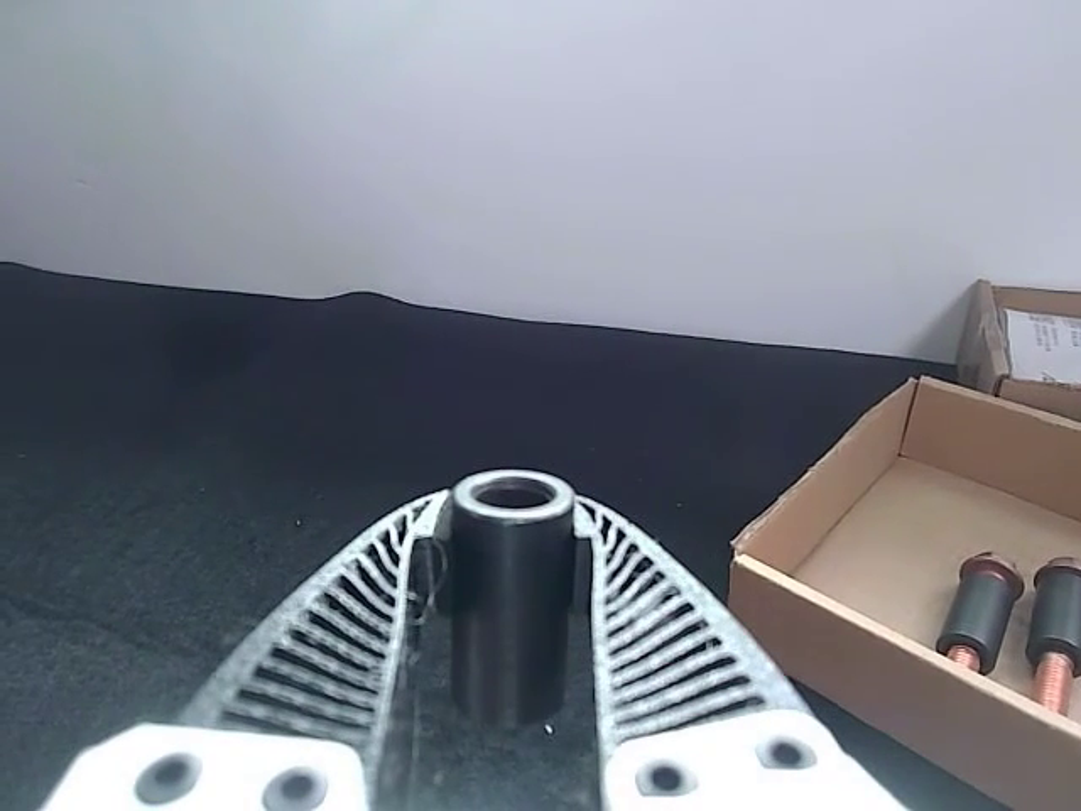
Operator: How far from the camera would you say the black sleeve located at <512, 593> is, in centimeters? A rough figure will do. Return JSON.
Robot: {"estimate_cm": 12}
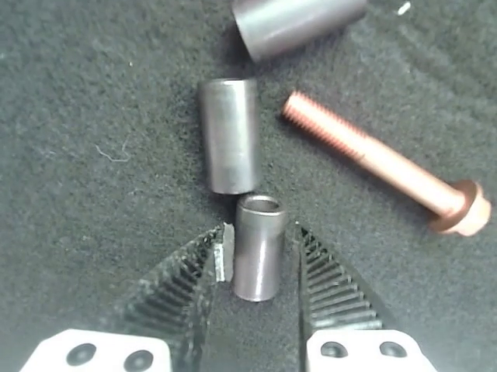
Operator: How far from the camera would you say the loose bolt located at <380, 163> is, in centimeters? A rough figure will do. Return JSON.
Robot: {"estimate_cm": 12}
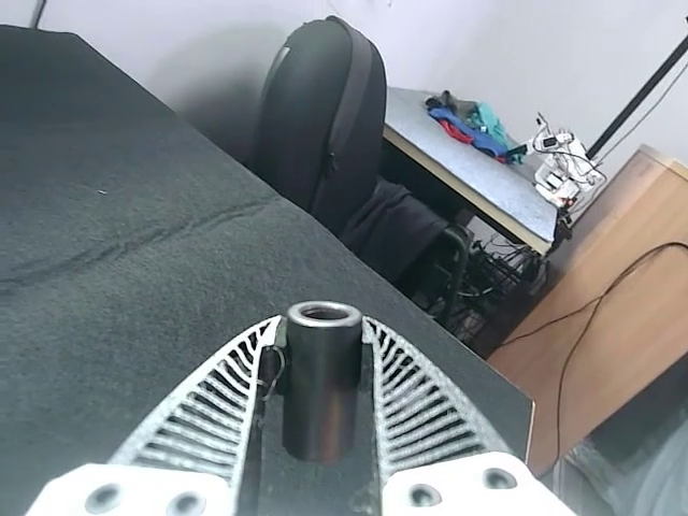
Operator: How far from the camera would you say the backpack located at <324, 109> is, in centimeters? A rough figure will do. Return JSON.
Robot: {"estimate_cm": 61}
